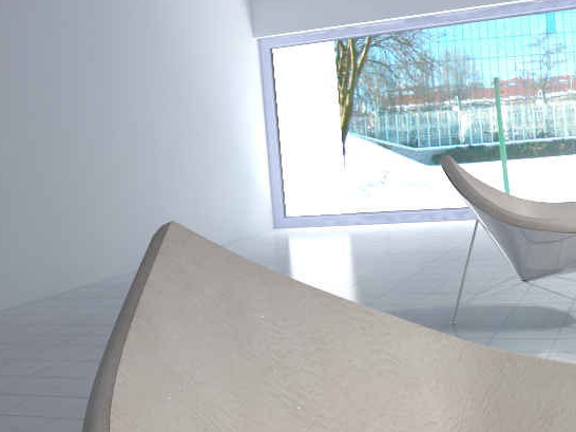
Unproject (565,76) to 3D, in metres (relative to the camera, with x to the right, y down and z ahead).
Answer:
(2.99, -1.51, 10.28)

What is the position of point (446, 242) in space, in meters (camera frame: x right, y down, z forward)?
(1.24, 0.20, 7.45)

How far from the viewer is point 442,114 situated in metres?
10.8

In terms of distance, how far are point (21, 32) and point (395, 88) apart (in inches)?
228

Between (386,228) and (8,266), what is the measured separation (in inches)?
164

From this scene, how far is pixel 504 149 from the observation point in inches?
417

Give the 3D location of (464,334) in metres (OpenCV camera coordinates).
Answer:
(0.75, 0.50, 4.06)

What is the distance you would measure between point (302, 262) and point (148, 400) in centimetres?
572

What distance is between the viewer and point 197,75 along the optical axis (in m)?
8.38

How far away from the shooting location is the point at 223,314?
4.61ft

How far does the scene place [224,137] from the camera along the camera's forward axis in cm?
884

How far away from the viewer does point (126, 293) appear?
6.02 metres

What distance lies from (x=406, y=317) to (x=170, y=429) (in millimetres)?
3417

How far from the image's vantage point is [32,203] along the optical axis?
19.8 ft

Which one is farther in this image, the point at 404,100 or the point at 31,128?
the point at 404,100

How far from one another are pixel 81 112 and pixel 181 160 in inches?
60.7

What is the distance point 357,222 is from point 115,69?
3428 mm

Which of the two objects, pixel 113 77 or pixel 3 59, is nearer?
pixel 3 59

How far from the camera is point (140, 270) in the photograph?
1359 mm

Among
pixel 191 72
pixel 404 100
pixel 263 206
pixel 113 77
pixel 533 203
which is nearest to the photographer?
pixel 533 203

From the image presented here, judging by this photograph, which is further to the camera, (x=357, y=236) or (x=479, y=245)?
(x=357, y=236)

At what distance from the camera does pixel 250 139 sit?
9.42 meters

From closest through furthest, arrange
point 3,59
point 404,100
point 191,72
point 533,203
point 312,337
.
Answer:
point 312,337
point 533,203
point 3,59
point 191,72
point 404,100
